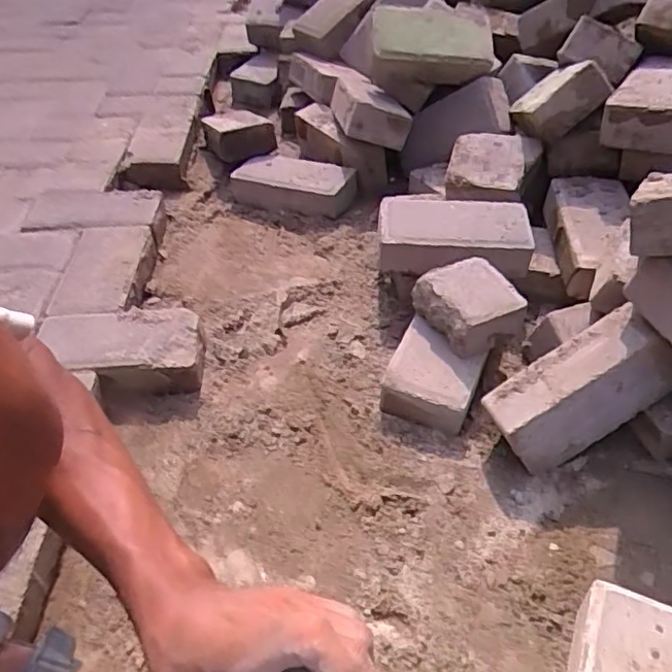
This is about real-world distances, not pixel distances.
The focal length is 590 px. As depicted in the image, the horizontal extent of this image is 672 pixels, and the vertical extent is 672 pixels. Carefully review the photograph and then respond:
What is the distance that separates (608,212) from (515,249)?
0.536 feet

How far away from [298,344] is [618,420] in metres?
0.42

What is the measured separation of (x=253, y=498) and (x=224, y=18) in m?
1.35

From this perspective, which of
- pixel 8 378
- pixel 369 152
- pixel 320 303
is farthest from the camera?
pixel 369 152

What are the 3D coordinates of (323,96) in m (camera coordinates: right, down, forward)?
(-0.025, -0.468, 1.156)

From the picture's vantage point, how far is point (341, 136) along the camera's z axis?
1037 mm

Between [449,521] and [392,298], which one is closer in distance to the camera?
[449,521]

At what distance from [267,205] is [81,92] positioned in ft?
1.88

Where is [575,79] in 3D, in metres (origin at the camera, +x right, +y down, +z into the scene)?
(0.337, -0.360, 0.833)

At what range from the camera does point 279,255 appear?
3.201 feet

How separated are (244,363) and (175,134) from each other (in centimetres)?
56.5

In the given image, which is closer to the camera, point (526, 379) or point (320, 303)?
point (526, 379)

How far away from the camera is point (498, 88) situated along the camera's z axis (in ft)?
3.30

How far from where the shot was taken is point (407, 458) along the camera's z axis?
705mm

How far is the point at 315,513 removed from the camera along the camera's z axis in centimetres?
65.3

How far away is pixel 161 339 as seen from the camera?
29.46 inches

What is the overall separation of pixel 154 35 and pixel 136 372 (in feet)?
3.73

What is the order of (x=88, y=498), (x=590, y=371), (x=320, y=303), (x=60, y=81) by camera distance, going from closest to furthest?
(x=88, y=498) → (x=590, y=371) → (x=320, y=303) → (x=60, y=81)

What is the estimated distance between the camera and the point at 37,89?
1.31 m

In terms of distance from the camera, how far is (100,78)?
136.6 centimetres

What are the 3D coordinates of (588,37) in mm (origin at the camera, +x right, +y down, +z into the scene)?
(372, -440, 874)

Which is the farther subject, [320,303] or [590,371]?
[320,303]

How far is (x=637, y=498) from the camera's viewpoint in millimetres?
662
